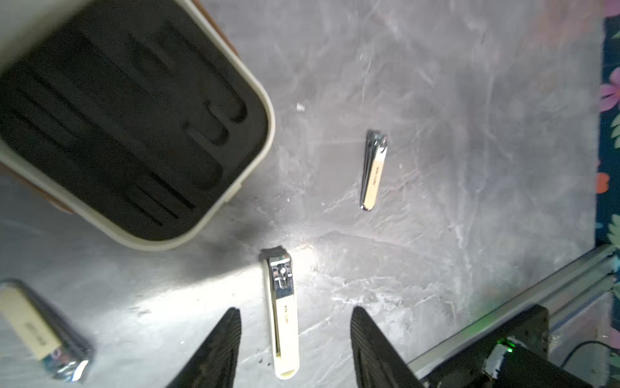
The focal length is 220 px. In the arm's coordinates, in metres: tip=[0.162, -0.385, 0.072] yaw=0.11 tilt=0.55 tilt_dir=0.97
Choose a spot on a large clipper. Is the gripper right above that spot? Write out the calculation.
Large clipper: pixel (284, 312)
Where the gripper would land: (271, 272)
Error right in the picture ~ 0.008 m
Error up in the picture ~ -0.028 m
Picture right, in the arm's axes = (cos(yaw), sin(yaw)) = (cos(0.11), sin(0.11)) = (0.994, 0.110)
Picture up, in the arm's axes = (-sin(yaw), cos(yaw)) = (-0.110, 0.994)
Move = error right * picture right + error up * picture up = 0.008 * (0.994, 0.110) + (-0.028) * (-0.110, 0.994) = (0.011, -0.027) m
Goal = tip + move = (0.162, -0.385) + (0.011, -0.027) = (0.173, -0.412) m
Length of the move = sqrt(0.011**2 + (-0.027)**2) = 0.029 m
Lined up (within 0.02 m)? 0.029 >= 0.02, so no
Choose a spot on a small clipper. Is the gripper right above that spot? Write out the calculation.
Small clipper: pixel (373, 171)
Where the gripper would land: (271, 272)
Error right in the picture ~ 0.083 m
Error up in the picture ~ 0.062 m
Picture right, in the arm's axes = (cos(yaw), sin(yaw)) = (cos(0.11), sin(0.11)) = (0.994, 0.110)
Picture up, in the arm's axes = (-sin(yaw), cos(yaw)) = (-0.110, 0.994)
Move = error right * picture right + error up * picture up = 0.083 * (0.994, 0.110) + 0.062 * (-0.110, 0.994) = (0.076, 0.071) m
Goal = tip + move = (0.162, -0.385) + (0.076, 0.071) = (0.238, -0.314) m
Length of the move = sqrt(0.076**2 + 0.071**2) = 0.104 m
Lined up (within 0.02 m)? 0.104 >= 0.02, so no
